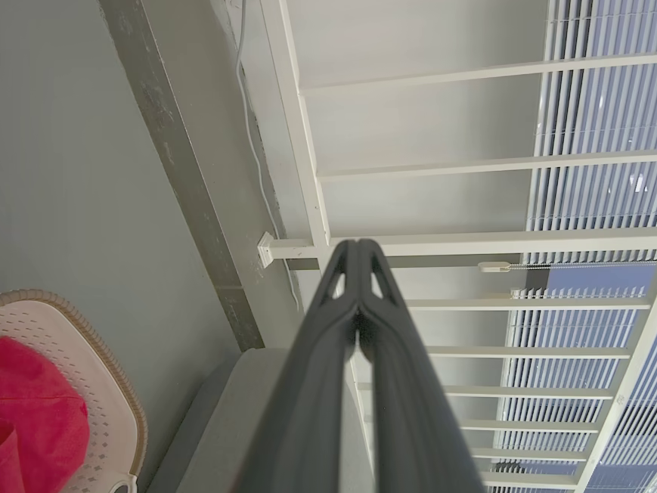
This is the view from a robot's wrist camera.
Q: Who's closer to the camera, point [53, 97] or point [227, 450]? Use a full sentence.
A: Of point [227, 450] and point [53, 97], the one nearer the lens is point [53, 97].
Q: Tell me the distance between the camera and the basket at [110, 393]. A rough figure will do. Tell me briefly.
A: The depth of the basket at [110, 393] is 18 inches.
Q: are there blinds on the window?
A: yes, there are slatted blinds on it.
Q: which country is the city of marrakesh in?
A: marrakesh is in morocco.
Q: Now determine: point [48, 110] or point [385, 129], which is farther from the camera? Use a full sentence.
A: Of the two, point [48, 110] and point [385, 129], the farther is point [385, 129].
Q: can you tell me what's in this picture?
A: a tilted indoor view shows a dark gripper in front of a white railing and window blinds, with a light basket holding something red in the lower left corner and a grey rounded object near the bottom.
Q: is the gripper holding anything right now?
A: no, it doesn't seem to be holding anything.
